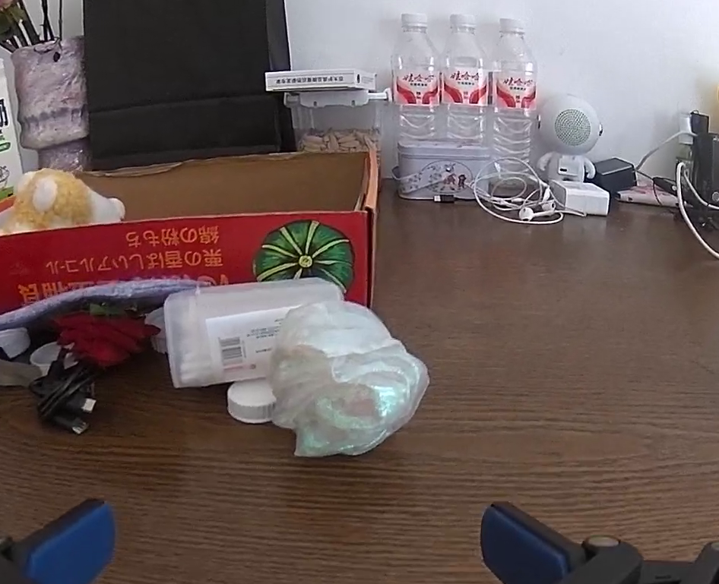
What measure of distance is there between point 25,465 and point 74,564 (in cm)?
16.1

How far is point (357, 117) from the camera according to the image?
0.648 meters

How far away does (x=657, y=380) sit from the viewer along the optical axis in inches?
11.30

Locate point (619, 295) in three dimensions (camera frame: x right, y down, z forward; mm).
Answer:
(198, -3, 399)

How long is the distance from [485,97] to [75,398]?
0.613 m

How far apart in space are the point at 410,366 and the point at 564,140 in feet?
1.894

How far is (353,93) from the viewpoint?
61.3cm

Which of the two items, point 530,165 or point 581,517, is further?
point 530,165

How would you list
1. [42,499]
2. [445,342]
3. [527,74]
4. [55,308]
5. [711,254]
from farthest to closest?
1. [527,74]
2. [711,254]
3. [445,342]
4. [55,308]
5. [42,499]

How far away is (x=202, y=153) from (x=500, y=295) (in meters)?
0.444

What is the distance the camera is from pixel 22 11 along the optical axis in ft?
1.895

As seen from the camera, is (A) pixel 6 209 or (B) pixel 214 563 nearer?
(B) pixel 214 563

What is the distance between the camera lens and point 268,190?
54.3 centimetres

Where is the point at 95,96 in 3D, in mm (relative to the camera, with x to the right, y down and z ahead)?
(-337, -269, 658)

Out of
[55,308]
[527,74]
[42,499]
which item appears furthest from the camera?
[527,74]

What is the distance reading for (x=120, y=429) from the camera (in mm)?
248

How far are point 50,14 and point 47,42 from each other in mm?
128

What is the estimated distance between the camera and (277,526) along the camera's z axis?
0.638 feet

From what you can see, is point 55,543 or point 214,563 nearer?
point 55,543

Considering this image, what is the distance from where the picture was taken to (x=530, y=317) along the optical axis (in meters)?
0.361

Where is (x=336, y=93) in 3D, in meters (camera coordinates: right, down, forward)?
(-0.022, -0.226, 0.615)

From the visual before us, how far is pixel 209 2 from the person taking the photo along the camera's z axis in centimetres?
60.6

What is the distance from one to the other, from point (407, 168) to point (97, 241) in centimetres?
40.2
